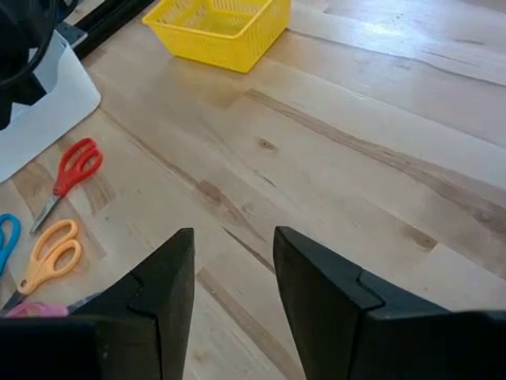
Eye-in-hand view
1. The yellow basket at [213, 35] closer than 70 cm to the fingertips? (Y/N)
Y
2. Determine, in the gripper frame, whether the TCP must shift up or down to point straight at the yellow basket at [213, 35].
up
